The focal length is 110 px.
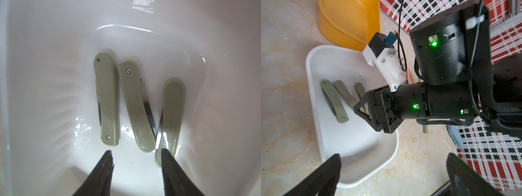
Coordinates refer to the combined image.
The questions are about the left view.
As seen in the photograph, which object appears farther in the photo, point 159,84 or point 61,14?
point 159,84

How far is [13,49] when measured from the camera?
0.073 metres

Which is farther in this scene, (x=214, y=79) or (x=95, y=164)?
(x=95, y=164)

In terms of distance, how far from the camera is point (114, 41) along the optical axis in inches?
4.64

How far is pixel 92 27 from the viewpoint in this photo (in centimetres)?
11.3

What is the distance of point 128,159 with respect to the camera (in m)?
0.148

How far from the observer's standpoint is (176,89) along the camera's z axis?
0.375ft

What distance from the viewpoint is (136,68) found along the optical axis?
11.7 cm

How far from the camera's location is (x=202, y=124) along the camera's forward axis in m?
0.122

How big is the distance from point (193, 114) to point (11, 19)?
16.4 cm

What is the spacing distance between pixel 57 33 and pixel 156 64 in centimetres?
9.3

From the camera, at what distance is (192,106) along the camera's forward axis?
0.119m

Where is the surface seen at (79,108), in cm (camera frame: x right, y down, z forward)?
(-6.5, 1.2, 14.3)

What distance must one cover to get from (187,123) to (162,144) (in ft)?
0.121

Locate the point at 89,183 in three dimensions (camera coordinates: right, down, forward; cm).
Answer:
(-2.3, 4.5, 6.4)

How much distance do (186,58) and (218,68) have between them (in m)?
0.033

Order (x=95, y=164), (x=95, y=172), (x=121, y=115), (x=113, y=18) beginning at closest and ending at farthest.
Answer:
(x=95, y=172) → (x=113, y=18) → (x=121, y=115) → (x=95, y=164)

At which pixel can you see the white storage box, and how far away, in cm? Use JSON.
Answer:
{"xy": [45, 67], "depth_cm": 9.4}
